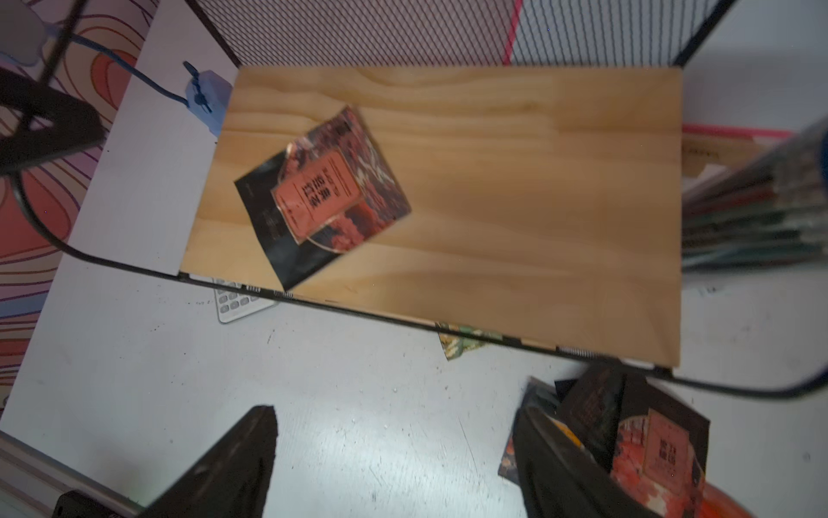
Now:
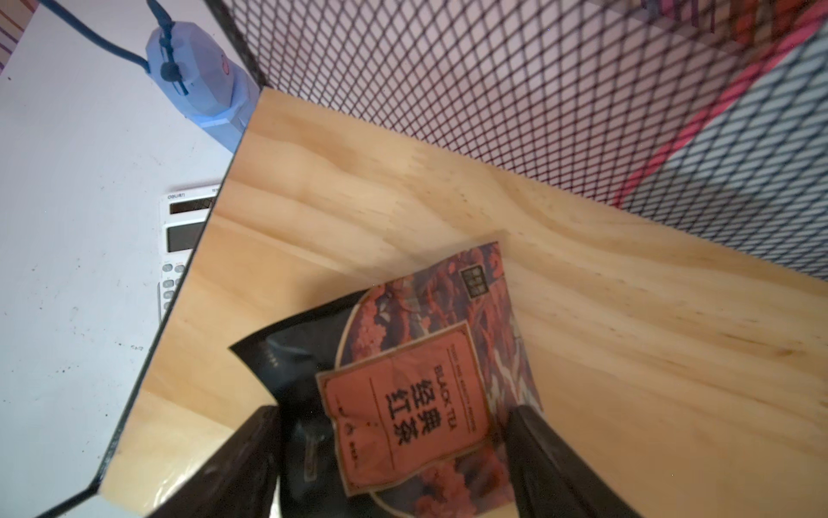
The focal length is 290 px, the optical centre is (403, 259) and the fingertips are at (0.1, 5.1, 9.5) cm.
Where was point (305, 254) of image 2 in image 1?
[269, 135]
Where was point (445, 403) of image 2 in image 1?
[331, 184]
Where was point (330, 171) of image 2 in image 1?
[276, 94]
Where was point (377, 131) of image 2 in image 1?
[298, 69]
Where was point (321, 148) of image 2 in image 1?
[271, 85]
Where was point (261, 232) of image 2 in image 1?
[246, 132]
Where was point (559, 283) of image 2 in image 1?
[397, 111]
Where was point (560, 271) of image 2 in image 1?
[397, 105]
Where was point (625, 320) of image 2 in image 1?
[434, 118]
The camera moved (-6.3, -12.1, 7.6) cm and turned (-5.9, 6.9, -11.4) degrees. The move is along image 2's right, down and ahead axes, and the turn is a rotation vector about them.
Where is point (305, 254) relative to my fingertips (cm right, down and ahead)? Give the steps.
Match in image 1: (269, 135)
Lens distortion: small, but non-square pixels can throw off triangulation
Estimated depth ~ 10.9 cm
Right of the camera = (x - centre x) * depth / focal length = (305 - 403) * 10.9 / 290 = -3.7 cm
Down from the camera = (y - centre y) * depth / focal length = (254 - 259) * 10.9 / 290 = -0.2 cm
From the fingertips = (right, down, depth) - fingertips = (-3.7, -0.2, 10.9) - (0.1, 5.1, 9.5) = (-3.8, -5.3, 1.4) cm
If I closed now, would that point be between the fingertips? no
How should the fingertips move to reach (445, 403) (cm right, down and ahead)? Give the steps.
Match in image 1: (331, 184)
Lens distortion: small
Without the rotation = (331, 184) rotated by (5.9, -6.9, 11.4) degrees = (310, 130)
Parallax in y = 130 - 403 = -273 px
Pixels from centre = 130 - 259 = -129 px
Depth = (focal length * move down - pixels from centre * move ahead) / parallax = (290 * (-12.1) - (-129) * 7.6) / (-273) = (-3509 - (-980.4)) / (-273) = -2528.6 / (-273) = 9.3 cm
Right of the camera ~ 1.3 cm
Down from the camera ~ 4.3 cm
From the fingertips = (right, down, depth) - fingertips = (1.3, 4.3, 9.3) - (0.1, 5.1, 9.5) = (1.2, -0.8, -0.2) cm
If I closed now, would that point be between the fingertips? yes
